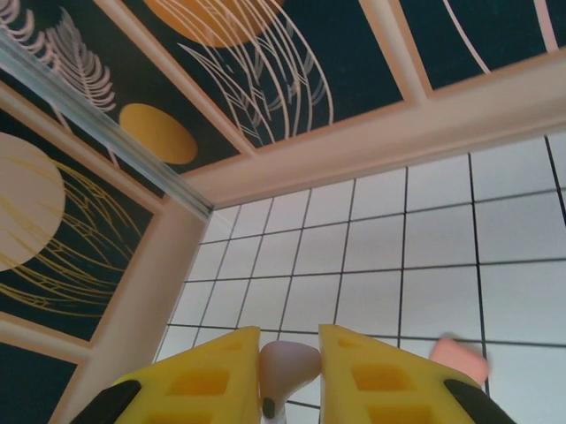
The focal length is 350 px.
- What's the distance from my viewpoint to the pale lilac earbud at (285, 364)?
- 8.8cm
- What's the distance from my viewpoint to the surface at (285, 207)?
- 74.8cm
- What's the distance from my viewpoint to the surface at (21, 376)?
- 59.4cm
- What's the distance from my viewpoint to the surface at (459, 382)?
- 6.2cm
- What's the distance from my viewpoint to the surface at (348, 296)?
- 54.1cm
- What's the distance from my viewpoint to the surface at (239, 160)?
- 77.0cm
